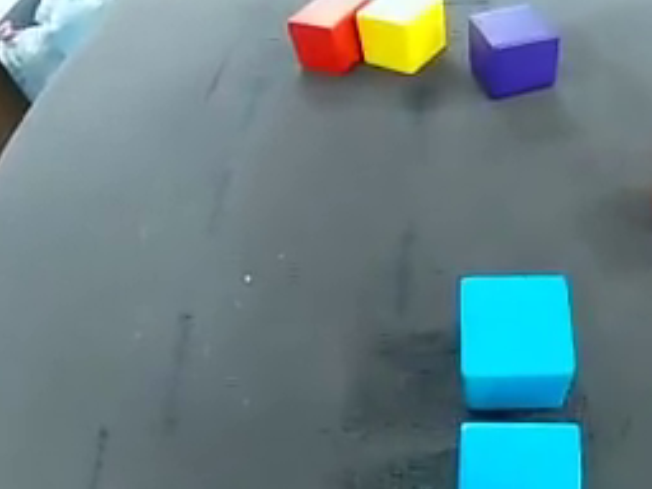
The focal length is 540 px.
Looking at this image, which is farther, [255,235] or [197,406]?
[255,235]

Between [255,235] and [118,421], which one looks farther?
[255,235]

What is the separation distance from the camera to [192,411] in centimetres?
18.3

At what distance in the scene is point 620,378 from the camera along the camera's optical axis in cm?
14.7

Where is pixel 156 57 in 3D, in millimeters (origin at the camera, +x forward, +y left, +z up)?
(340, 121, 130)

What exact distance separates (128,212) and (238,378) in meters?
0.115

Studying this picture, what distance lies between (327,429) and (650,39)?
9.96 inches

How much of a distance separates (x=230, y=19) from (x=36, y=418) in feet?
0.859

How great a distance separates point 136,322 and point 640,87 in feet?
0.809

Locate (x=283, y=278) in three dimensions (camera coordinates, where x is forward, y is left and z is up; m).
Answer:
(0.203, 0.016, -0.012)

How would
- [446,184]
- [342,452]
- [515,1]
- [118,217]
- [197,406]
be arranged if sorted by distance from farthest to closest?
1. [515,1]
2. [118,217]
3. [446,184]
4. [197,406]
5. [342,452]

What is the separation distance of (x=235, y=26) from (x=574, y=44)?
0.675ft

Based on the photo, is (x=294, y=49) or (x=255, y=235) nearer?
(x=255, y=235)

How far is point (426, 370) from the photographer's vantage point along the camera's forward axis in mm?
167

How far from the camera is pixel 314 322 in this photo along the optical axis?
188 mm

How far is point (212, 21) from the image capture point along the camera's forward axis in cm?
34.6

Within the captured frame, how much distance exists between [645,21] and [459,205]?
175 mm

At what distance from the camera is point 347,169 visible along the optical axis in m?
0.226

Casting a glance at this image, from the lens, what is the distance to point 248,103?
27.4 centimetres

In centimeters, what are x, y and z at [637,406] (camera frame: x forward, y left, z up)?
(14.0, -9.6, -4.8)

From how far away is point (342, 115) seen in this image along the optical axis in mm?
247

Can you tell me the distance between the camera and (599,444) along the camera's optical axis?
5.39 inches

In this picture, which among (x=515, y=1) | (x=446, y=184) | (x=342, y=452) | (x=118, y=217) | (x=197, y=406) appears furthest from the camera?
(x=515, y=1)
